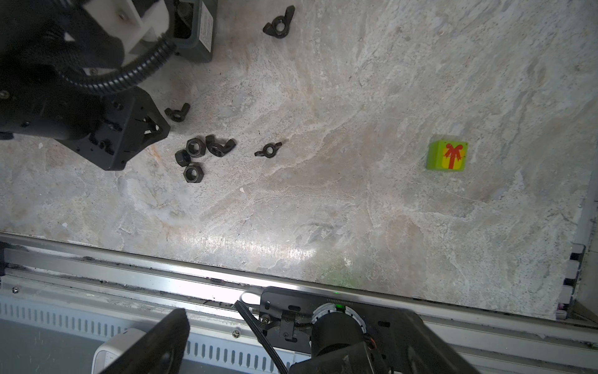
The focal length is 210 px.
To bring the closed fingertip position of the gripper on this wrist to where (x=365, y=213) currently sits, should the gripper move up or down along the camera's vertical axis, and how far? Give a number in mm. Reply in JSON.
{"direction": "up", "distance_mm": 31}

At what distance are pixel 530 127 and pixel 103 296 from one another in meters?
0.581

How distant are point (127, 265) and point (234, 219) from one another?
0.180 meters

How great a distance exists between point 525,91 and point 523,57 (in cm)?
3.4

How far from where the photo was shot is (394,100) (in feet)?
0.798

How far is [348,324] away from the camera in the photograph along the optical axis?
23.6 centimetres

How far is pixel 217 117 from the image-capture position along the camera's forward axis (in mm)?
270

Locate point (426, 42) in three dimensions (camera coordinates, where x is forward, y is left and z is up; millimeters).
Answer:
(234, -153, 161)

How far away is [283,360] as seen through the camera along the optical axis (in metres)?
0.282

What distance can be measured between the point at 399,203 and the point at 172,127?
305 mm

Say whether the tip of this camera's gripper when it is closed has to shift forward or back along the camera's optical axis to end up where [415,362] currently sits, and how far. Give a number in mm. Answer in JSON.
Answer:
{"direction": "back", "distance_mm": 19}

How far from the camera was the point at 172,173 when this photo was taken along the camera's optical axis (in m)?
0.283

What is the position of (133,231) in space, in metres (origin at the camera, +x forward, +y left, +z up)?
(0.298, 0.225, -0.046)

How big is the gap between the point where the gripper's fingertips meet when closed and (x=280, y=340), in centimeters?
21.7

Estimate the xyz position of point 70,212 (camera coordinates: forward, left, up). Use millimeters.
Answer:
(306, 323, -21)

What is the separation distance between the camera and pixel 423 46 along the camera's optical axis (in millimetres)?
235

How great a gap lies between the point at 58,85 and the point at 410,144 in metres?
0.319

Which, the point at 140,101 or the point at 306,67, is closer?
the point at 140,101

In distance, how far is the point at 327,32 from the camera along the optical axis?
9.65 inches

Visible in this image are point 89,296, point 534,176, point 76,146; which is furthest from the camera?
point 89,296

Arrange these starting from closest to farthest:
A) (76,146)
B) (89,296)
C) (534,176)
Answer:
(76,146) → (534,176) → (89,296)

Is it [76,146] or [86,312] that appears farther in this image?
[86,312]

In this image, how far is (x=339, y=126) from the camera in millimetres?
253

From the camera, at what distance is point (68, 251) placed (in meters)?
0.308

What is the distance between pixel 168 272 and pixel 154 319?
0.065m

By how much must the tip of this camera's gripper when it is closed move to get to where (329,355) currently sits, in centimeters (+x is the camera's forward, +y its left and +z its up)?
(7.6, -3.1, -7.1)
